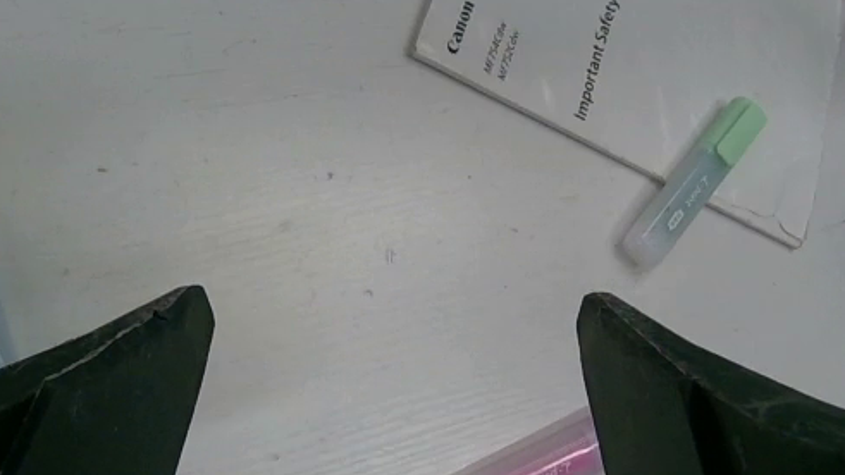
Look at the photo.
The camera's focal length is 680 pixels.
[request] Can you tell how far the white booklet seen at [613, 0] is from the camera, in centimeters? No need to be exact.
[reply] approximately 37 cm
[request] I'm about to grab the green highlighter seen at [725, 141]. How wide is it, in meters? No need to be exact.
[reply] approximately 0.02 m
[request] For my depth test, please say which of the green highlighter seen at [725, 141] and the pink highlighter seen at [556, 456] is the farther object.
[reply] the green highlighter
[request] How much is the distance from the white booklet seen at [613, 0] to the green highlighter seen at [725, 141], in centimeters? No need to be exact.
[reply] approximately 10 cm
